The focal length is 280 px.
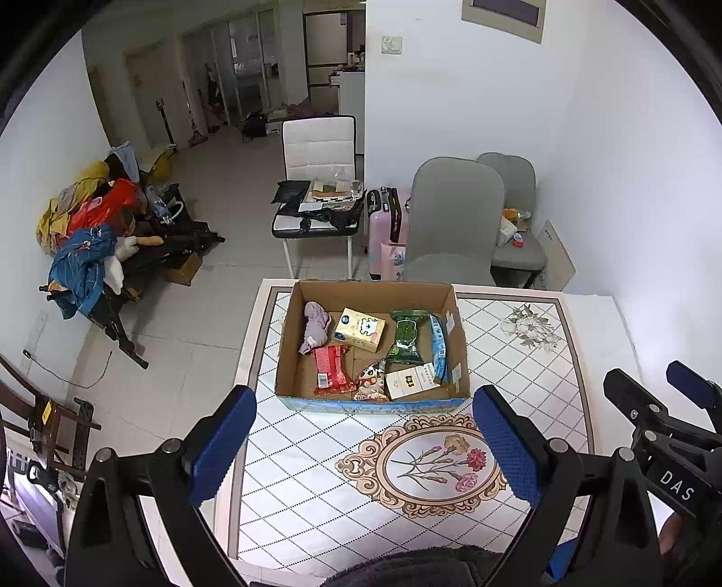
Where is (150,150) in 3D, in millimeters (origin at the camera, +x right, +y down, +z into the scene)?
(-2829, -2095, 2409)

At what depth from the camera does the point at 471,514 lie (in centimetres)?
40.8

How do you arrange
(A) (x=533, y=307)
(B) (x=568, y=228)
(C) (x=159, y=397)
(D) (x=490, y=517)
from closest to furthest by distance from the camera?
1. (D) (x=490, y=517)
2. (A) (x=533, y=307)
3. (B) (x=568, y=228)
4. (C) (x=159, y=397)

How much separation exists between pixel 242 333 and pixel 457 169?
1.372 metres

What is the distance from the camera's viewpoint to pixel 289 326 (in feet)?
1.799

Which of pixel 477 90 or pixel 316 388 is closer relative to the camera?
pixel 316 388

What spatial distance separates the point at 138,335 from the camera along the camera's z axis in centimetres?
145.0

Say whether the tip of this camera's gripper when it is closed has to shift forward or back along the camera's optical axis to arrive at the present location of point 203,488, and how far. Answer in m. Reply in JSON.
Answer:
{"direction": "back", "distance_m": 0.070}

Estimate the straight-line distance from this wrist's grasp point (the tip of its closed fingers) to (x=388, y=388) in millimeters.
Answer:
439

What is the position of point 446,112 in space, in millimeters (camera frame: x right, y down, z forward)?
(406, -947, 1055)

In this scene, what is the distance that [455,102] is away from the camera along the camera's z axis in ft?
3.286

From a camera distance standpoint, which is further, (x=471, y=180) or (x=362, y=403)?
(x=471, y=180)

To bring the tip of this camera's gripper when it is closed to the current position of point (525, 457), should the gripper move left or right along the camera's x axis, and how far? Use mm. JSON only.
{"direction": "right", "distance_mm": 52}

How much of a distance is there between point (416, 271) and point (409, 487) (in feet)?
2.866

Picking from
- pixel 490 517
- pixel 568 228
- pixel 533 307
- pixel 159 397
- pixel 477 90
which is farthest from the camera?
pixel 159 397

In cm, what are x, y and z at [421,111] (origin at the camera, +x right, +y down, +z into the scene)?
(28.4, -94.7, 107.5)

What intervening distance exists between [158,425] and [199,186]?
2.523 m

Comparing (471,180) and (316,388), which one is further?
(471,180)

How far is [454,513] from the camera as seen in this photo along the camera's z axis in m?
0.414

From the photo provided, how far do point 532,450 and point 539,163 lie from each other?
1.652 m

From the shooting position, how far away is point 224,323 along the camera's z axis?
4.990 feet

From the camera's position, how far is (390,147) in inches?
49.76

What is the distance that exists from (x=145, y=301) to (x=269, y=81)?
11.769 ft

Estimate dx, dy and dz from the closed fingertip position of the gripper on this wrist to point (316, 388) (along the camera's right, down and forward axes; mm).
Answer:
(-94, 129, 408)

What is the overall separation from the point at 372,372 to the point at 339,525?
32.4cm

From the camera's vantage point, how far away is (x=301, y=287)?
0.602 meters

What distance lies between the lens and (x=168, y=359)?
136.9cm
